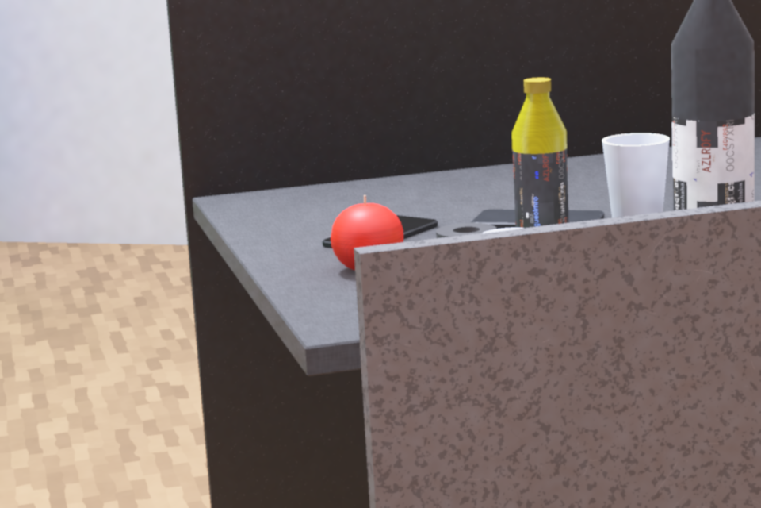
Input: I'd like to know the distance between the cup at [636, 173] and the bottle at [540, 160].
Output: 0.12 m
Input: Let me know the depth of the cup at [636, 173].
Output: 1.88 m
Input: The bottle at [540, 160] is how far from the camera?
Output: 1.84 m
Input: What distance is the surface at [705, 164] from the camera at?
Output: 1.77 m
